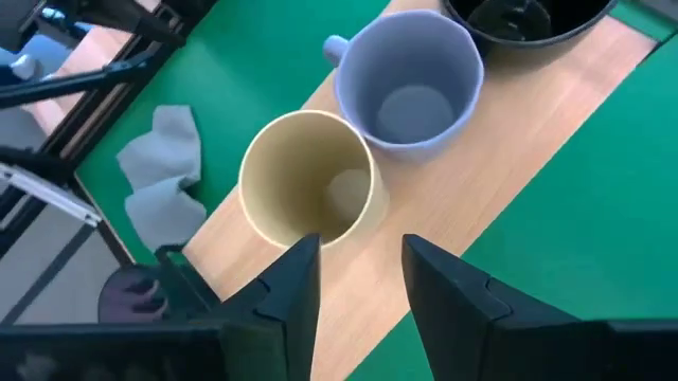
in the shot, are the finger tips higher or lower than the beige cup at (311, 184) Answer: lower
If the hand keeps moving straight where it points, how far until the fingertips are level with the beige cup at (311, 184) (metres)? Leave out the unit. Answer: 0.167
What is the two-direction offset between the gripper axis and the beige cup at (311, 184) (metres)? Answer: 0.032 to the left, then 0.037 down
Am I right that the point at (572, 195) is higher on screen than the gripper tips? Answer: yes
